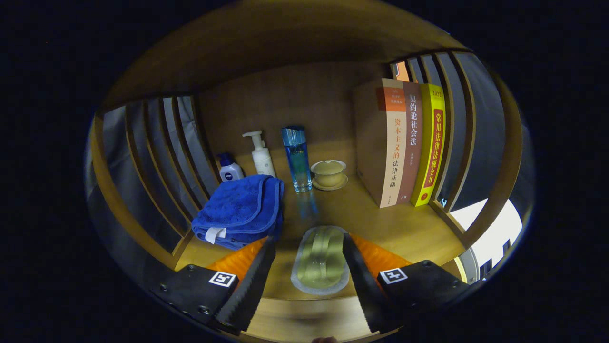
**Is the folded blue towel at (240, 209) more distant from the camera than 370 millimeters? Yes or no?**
No.

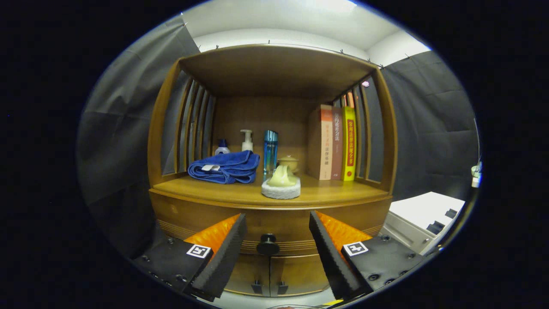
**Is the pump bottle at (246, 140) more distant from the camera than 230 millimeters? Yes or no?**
Yes.

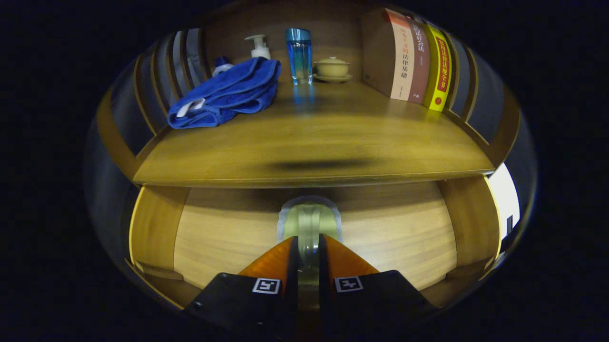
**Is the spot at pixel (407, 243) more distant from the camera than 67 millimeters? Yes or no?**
Yes.

